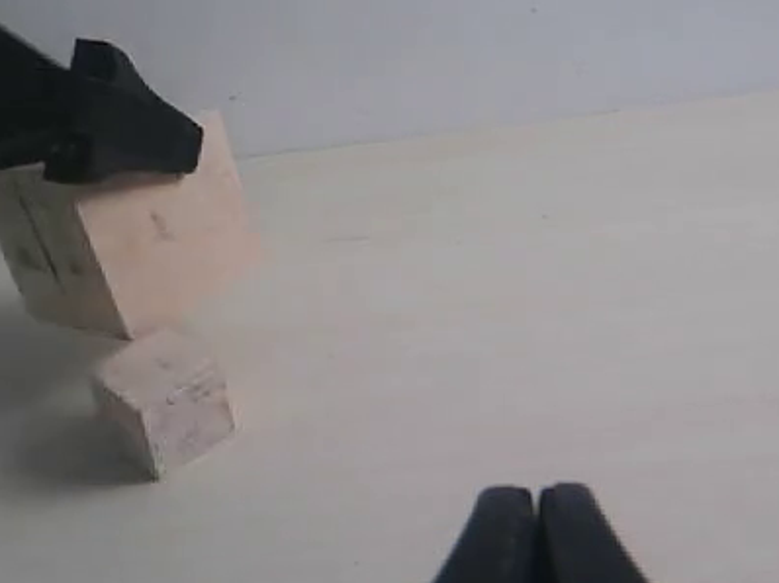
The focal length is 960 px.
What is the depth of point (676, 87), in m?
0.682
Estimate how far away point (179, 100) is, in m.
0.642
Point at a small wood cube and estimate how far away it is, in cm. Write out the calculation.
Pixel: (163, 400)
Edges: (130, 347), (201, 454)
Apparent size = sqrt((201 - 130)**2 + (454 - 347)**2) = 128 px
Real size ~ 5.4 cm
Depth = focal length * real size / apparent size = 960 * 5.4 / 128 = 40.5 cm
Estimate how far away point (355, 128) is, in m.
0.668
